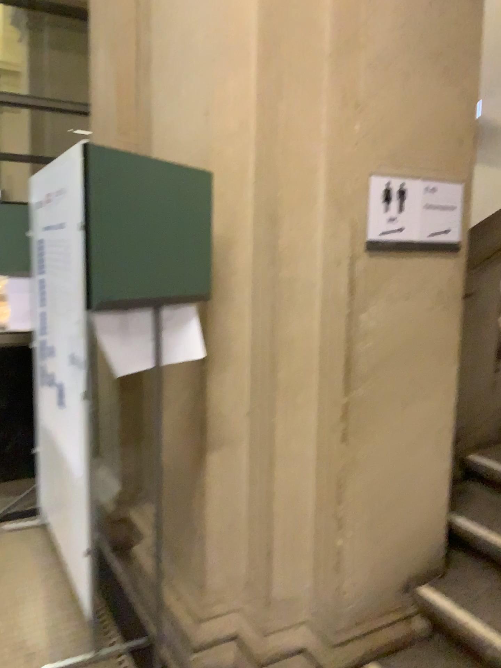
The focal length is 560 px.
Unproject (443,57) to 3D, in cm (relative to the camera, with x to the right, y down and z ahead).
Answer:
(65, -93, 189)

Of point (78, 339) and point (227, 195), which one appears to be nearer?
point (227, 195)

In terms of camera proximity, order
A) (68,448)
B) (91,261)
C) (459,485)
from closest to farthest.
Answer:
(91,261), (68,448), (459,485)

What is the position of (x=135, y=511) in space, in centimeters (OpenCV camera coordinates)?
(-61, 94, 293)

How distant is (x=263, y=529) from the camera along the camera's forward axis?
6.66ft

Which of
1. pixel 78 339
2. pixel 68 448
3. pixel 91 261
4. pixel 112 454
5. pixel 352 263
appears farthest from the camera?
pixel 112 454

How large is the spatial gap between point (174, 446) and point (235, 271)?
76cm

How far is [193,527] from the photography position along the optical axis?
6.79 feet

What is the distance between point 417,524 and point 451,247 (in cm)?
105

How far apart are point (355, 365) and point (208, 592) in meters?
1.02

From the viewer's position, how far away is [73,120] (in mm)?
3791

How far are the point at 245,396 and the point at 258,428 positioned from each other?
0.45 feet

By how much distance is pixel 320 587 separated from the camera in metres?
1.99

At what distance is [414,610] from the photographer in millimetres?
2104

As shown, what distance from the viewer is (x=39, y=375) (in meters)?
2.94

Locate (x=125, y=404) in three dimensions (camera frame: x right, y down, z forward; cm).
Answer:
(-66, 38, 294)

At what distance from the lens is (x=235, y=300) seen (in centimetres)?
200

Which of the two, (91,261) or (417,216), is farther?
(417,216)

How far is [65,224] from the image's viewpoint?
7.10 ft

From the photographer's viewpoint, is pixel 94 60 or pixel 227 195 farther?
pixel 94 60

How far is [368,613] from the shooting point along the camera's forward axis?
2.05 m

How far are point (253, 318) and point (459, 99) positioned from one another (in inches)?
41.5

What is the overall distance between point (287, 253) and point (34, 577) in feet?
6.67
